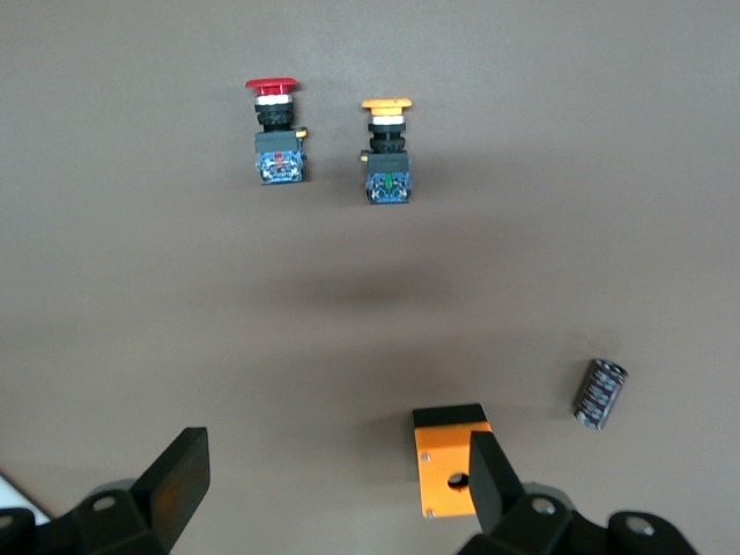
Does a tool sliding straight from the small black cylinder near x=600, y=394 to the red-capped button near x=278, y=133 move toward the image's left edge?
yes

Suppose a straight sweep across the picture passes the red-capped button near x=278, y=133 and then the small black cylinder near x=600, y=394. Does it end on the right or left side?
right

